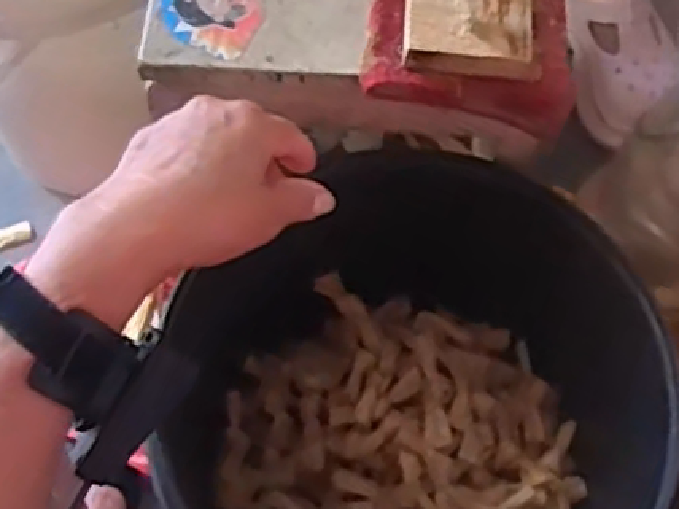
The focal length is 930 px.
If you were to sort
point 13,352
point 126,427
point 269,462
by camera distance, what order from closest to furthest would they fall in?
1. point 13,352
2. point 126,427
3. point 269,462

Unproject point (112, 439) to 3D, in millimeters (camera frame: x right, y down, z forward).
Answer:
(-102, 83, 420)

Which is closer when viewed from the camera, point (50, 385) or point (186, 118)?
point (50, 385)

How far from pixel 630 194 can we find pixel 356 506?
32.7 cm

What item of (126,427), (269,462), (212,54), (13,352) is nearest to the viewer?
(13,352)

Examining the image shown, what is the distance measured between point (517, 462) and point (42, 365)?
41.3cm

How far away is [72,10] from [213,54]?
0.236 m

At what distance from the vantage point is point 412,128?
576 mm

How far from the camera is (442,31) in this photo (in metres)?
0.521

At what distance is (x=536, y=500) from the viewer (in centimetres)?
66.1

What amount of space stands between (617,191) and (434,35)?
1.060 feet

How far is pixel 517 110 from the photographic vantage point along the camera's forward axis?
547 millimetres

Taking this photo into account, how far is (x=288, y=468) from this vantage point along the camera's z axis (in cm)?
70.4

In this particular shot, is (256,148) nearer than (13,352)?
No

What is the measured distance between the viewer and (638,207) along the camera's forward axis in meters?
0.747

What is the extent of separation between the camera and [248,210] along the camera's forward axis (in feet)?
1.383

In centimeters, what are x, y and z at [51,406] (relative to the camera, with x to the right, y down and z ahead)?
(-11.6, 6.1, 37.3)

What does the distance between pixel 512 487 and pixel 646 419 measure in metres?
0.131

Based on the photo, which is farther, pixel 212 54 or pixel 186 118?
pixel 212 54

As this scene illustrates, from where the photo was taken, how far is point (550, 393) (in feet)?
2.353

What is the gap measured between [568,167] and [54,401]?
0.764 meters

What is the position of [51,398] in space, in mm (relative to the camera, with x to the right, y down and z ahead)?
(-115, 57, 370)

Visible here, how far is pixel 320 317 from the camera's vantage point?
76.9cm
